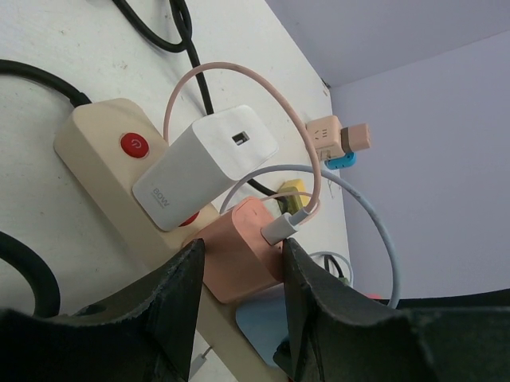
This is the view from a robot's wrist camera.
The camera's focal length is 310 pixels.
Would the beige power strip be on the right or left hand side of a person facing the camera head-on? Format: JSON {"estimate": "right"}
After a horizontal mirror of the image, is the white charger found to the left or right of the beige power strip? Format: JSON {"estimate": "left"}
